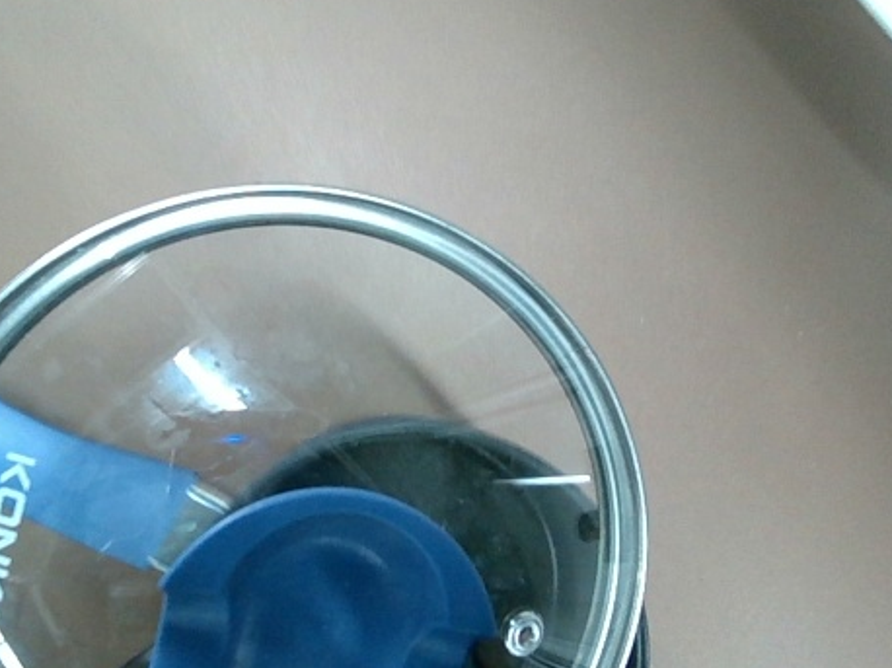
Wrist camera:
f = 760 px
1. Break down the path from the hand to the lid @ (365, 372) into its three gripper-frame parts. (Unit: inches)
0.1 inches to the right / 1.5 inches up / 7.1 inches forward
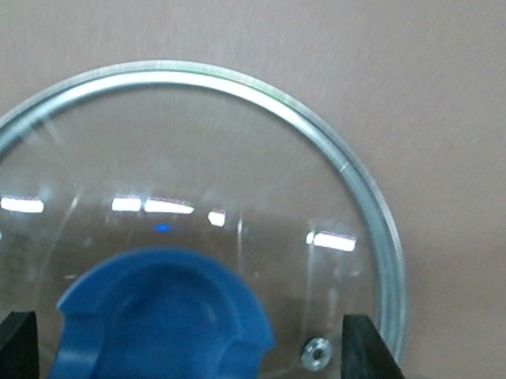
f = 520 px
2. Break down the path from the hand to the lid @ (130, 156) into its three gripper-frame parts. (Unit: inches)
0.9 inches to the left / 2.0 inches up / 1.0 inches forward
